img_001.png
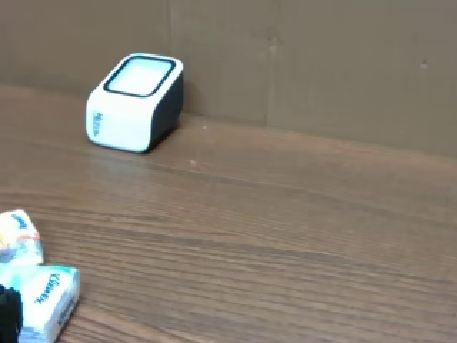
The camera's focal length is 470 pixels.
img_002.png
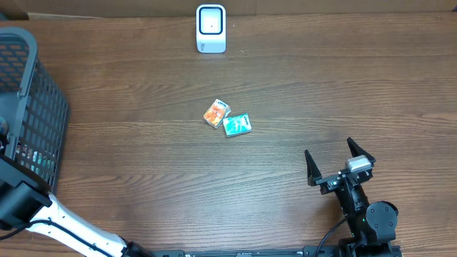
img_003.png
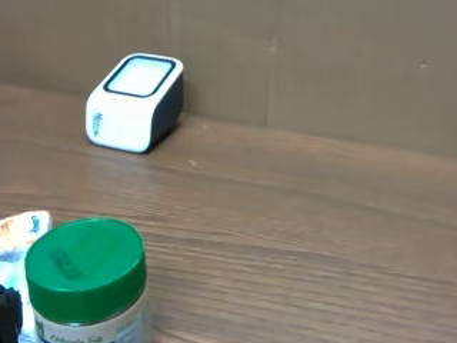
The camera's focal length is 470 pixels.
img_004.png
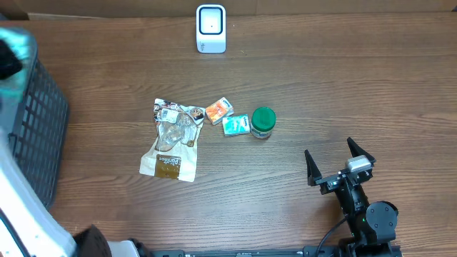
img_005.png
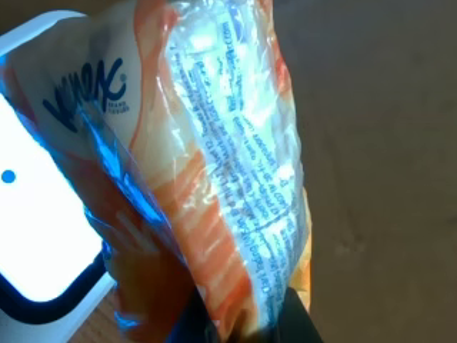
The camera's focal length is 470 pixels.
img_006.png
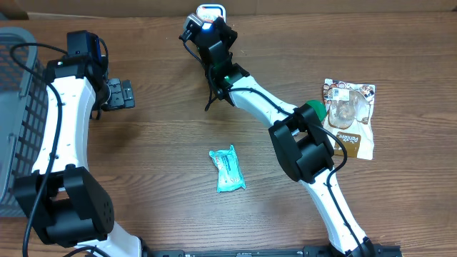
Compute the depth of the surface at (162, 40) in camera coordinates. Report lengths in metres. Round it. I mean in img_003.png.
~0.65 meters
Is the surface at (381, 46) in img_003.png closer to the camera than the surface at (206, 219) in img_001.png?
No
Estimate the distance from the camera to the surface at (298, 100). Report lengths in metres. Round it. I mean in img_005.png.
~0.22 meters
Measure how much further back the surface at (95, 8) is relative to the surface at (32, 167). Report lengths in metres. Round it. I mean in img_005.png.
~0.07 meters
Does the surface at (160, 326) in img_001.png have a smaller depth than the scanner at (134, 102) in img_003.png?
Yes
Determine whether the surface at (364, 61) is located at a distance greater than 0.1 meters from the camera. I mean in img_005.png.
Yes
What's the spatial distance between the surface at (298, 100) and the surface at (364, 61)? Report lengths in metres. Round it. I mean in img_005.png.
~0.04 meters
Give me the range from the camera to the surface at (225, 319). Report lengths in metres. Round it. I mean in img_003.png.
~0.34 meters
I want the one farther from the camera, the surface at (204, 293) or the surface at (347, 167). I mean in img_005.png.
The surface at (347, 167)
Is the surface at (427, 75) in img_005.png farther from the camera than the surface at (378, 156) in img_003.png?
No
